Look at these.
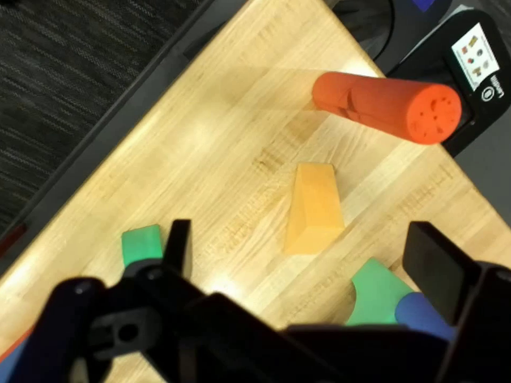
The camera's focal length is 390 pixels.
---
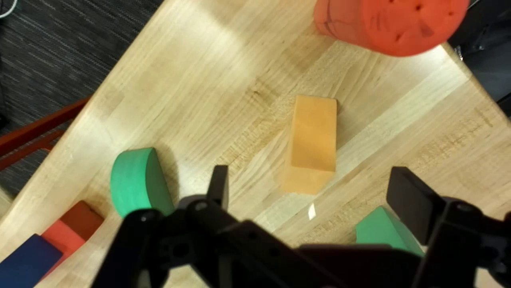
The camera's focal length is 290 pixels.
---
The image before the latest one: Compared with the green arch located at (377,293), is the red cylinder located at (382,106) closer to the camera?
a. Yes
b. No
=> a
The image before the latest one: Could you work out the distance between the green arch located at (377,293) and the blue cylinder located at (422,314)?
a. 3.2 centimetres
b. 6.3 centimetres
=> b
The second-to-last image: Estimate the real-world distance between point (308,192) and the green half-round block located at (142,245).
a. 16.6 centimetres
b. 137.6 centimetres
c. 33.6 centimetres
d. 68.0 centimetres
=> a
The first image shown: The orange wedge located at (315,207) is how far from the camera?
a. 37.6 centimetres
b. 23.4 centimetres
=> a
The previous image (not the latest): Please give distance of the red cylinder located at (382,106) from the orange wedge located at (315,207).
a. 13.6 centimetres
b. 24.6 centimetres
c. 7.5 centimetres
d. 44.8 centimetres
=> a
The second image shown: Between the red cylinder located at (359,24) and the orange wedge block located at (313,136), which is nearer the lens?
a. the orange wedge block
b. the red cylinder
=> b
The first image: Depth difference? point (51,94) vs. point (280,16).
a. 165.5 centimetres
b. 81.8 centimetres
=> b
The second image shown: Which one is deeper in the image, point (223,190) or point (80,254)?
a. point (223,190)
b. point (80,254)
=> b
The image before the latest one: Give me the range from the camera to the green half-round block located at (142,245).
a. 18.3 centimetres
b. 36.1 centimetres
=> b
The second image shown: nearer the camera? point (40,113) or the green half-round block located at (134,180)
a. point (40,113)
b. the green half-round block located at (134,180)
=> b
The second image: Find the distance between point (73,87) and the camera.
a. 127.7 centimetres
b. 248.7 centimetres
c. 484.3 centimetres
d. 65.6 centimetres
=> a
